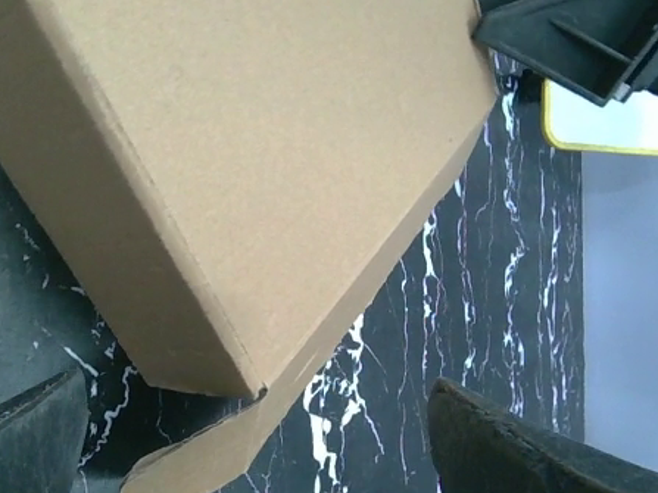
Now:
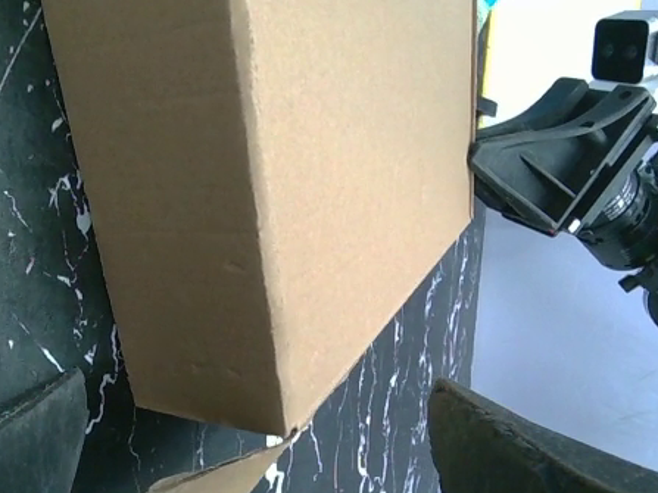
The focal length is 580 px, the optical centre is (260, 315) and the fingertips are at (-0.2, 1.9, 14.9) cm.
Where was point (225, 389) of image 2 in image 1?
[199, 366]
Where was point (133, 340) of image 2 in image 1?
[125, 337]
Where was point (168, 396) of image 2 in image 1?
[167, 378]
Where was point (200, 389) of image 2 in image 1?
[184, 369]
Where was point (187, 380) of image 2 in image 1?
[172, 363]
